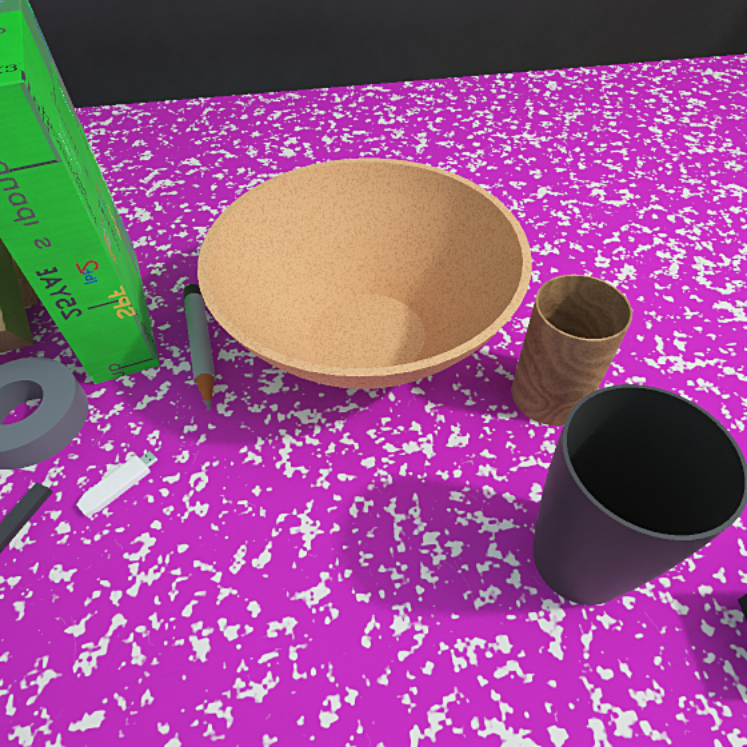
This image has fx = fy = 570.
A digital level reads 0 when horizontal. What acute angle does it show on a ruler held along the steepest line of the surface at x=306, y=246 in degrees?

53

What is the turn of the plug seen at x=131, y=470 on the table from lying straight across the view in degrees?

47

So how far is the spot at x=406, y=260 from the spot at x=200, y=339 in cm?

15

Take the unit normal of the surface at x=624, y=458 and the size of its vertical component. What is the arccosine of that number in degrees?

85

